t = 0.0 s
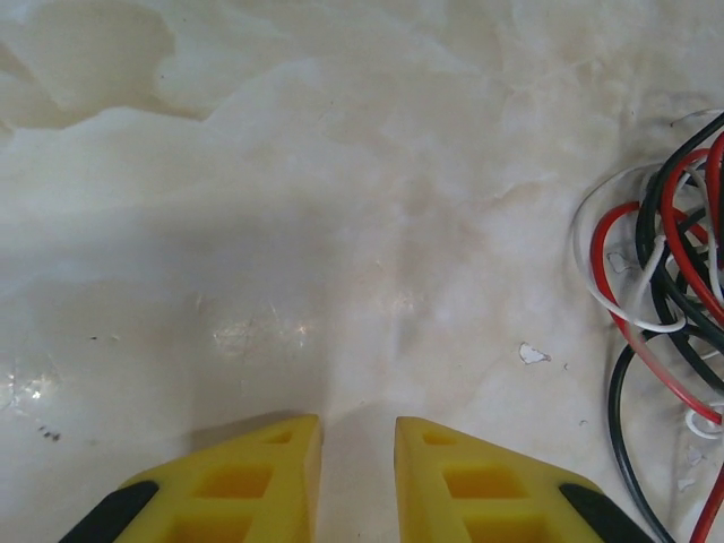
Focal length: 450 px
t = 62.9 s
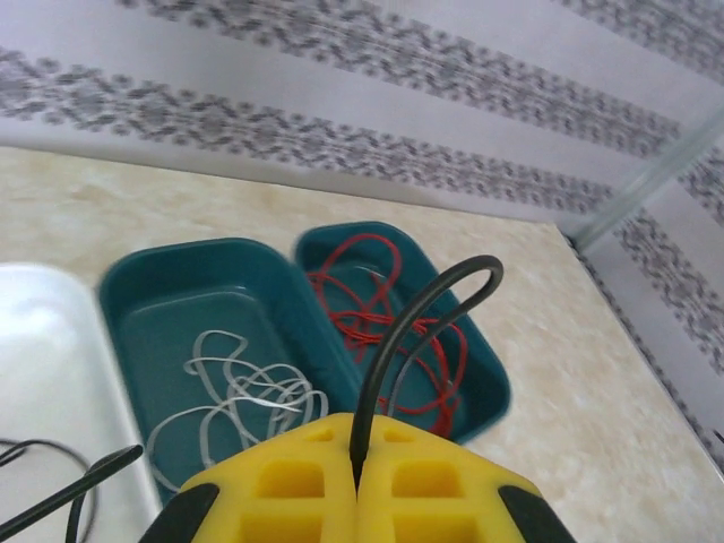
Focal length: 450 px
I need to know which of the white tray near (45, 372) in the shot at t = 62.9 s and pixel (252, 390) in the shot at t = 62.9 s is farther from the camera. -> Pixel (252, 390) in the shot at t = 62.9 s
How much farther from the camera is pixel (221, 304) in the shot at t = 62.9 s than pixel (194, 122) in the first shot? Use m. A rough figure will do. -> 0.33 m
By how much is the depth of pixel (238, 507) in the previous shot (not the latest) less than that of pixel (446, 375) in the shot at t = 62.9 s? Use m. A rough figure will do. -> 0.41 m
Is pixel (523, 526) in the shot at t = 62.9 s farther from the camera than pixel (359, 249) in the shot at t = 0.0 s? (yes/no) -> No
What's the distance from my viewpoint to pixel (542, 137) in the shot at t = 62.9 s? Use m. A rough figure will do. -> Approx. 0.63 m
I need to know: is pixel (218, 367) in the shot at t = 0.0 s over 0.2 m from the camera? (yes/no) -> No
